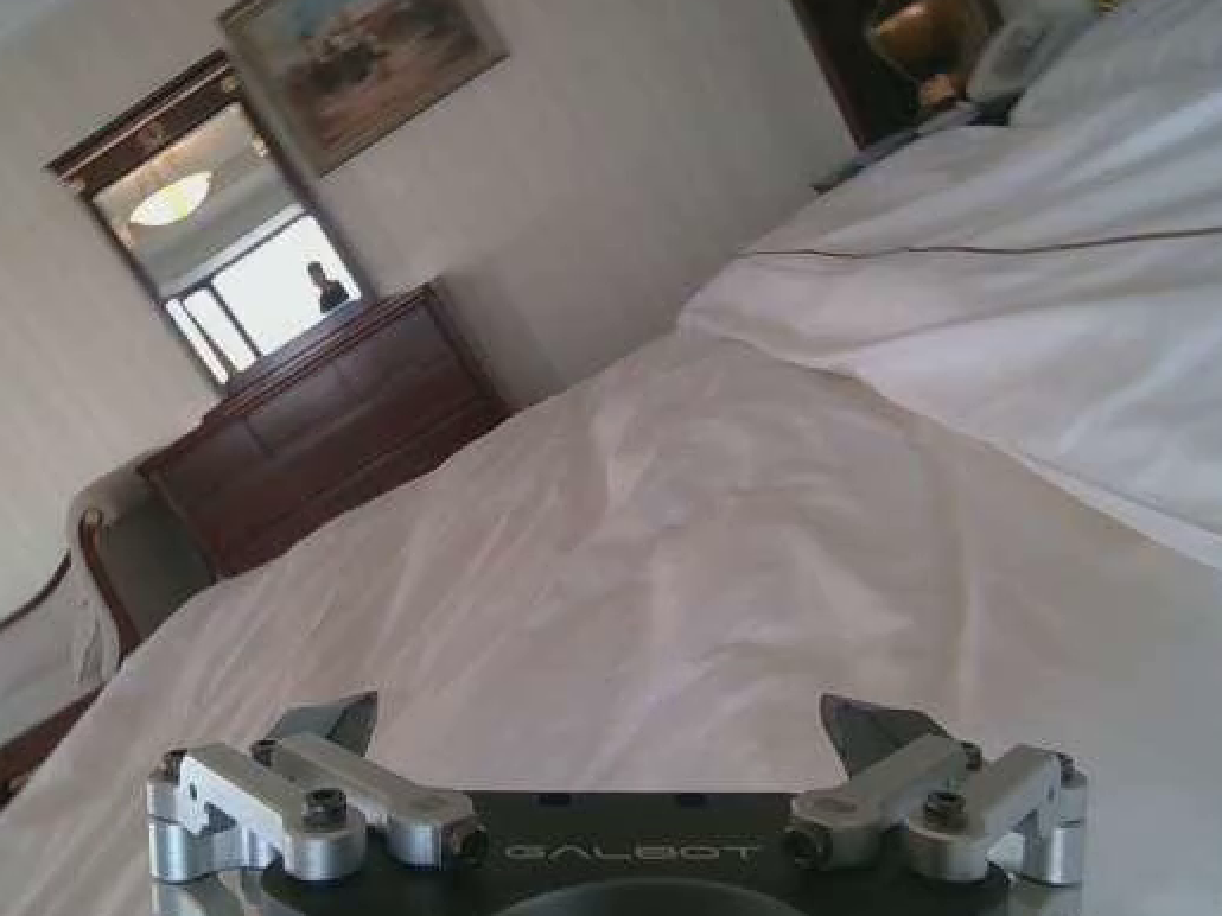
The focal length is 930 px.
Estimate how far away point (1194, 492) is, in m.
0.40
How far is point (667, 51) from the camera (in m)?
3.22
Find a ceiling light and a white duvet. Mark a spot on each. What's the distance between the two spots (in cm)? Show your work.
Ceiling light: pixel (169, 205), depth ≈ 323.0 cm
White duvet: pixel (855, 485), depth ≈ 66.7 cm
Gap across the image ≈ 186.8 cm
Depth gap = 323.0 - 66.7 = 256.3 cm
Total distance = √(gap across the image² + depth gap²) = √(186.8² + 256.3²) = 317.1 cm
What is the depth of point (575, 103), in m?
3.25
